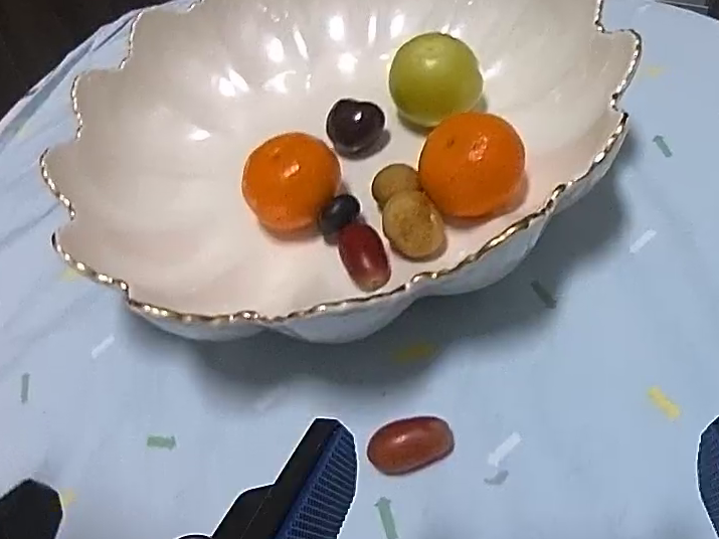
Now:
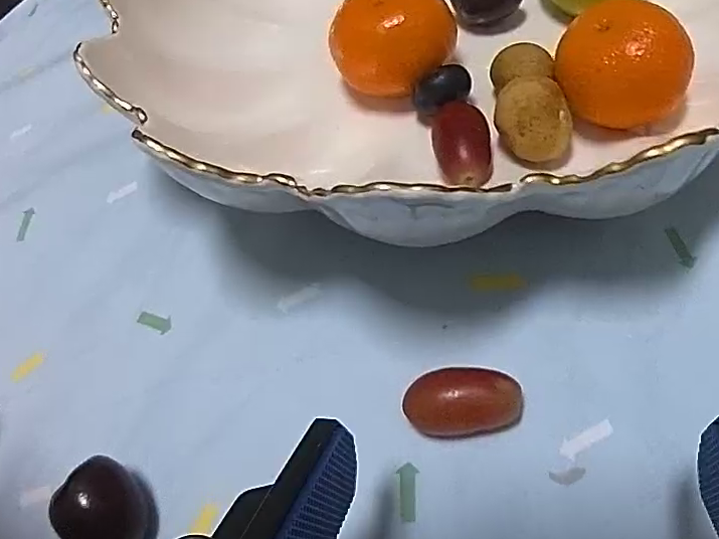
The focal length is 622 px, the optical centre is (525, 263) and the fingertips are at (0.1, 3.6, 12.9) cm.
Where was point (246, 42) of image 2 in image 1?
[175, 201]
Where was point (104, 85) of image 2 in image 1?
[85, 266]
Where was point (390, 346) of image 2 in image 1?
[347, 417]
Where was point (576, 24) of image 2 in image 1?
[429, 141]
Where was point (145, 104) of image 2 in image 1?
[120, 274]
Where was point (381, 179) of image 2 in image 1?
[318, 301]
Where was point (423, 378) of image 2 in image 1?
[377, 433]
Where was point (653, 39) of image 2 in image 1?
[488, 144]
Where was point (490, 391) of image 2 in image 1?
[426, 431]
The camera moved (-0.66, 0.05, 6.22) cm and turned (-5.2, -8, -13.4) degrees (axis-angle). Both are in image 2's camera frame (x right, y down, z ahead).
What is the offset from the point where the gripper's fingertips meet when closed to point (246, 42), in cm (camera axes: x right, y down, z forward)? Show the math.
In image 1: (175, 201)
Lens distortion: too large to triangulate
Depth by eye ≈ 23.3 cm
Right of the camera ≈ -11.8 cm
Down from the camera ≈ -9.4 cm
From the fingertips = (right, down, depth) − fingertips = (-11.8, -9.4, 23.3) − (0.1, 3.6, 12.9) = (-11.9, -13.0, 10.4) cm
Between the fingers? no
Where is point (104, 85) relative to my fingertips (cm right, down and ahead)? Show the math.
In image 1: (85, 266)
Lens distortion: too large to triangulate
Depth by eye ≈ 14.7 cm
Right of the camera ≈ -12.4 cm
Down from the camera ≈ -5.2 cm
From the fingertips = (right, down, depth) − fingertips = (-12.4, -5.2, 14.7) − (0.1, 3.6, 12.9) = (-12.5, -8.8, 1.8) cm
Between the fingers? no
